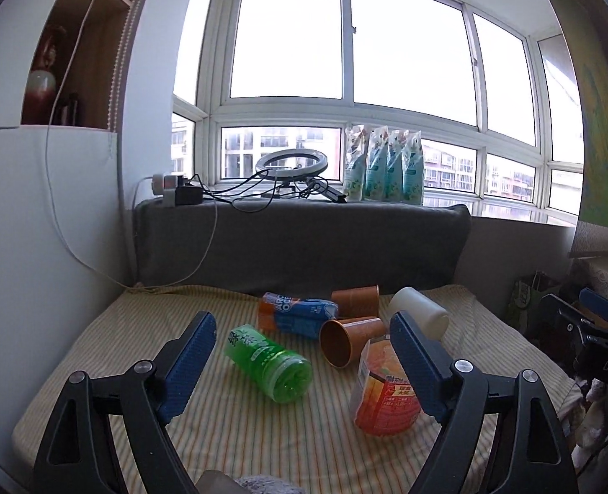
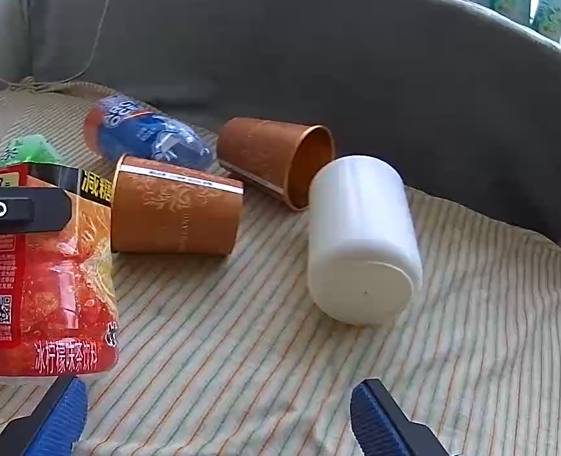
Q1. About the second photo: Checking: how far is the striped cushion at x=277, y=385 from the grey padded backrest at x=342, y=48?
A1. 0.325 m.

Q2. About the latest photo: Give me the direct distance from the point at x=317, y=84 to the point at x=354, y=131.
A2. 0.063 m.

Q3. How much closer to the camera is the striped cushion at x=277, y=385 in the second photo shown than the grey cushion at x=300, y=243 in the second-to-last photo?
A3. 0.342 m.

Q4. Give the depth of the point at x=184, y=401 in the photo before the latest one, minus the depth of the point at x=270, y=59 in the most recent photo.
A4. -0.337 m.

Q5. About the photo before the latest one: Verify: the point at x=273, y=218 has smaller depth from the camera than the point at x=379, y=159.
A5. Yes.

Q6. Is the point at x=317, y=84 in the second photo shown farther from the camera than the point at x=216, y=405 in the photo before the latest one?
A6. Yes.

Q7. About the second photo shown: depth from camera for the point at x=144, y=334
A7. 0.218 m.

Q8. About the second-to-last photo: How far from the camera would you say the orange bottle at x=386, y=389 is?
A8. 0.199 m.

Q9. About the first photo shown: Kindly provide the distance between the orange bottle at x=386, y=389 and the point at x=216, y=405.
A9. 0.199 m.

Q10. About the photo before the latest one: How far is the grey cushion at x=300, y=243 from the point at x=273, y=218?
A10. 0.078 m.

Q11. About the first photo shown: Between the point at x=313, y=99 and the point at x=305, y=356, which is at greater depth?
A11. The point at x=313, y=99.

